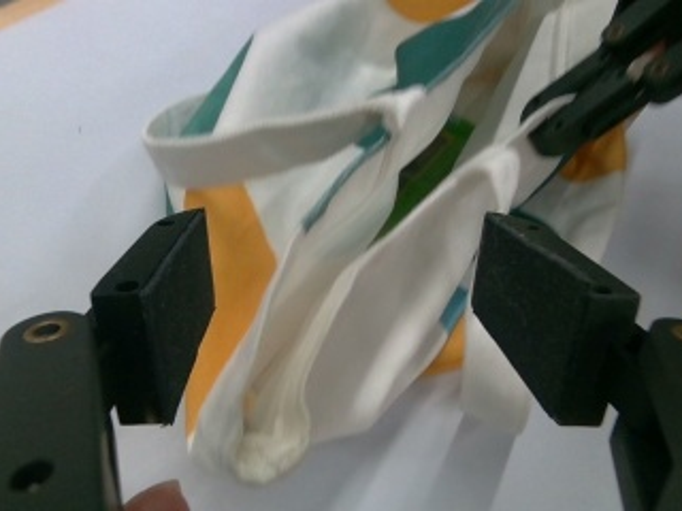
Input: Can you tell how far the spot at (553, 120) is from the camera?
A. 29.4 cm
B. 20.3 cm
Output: B
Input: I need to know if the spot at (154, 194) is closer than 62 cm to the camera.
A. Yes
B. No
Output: A
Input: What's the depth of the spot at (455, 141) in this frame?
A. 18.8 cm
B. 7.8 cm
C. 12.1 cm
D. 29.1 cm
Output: D
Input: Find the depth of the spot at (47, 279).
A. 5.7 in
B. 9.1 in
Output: B
